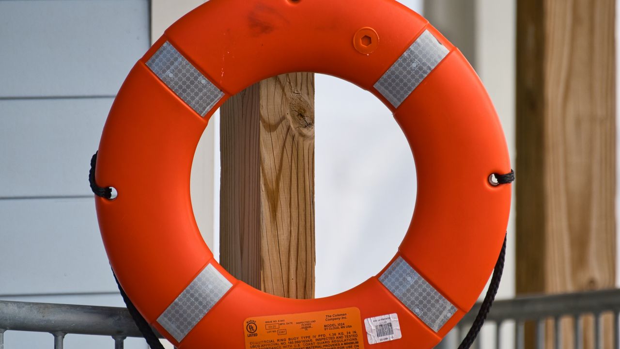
Input: Measure the barcode sticker at (382, 328) to the reflective tape strip at (417, 294), straight line. [metres]
Output: Roughly 0.07m
Input: i need the depth for the barcode sticker
[metres]
Output: Roughly 1.27m
Input: Distance of pixel (409, 103) relative to pixel (259, 138) (metres)?
Output: Roughly 0.24m
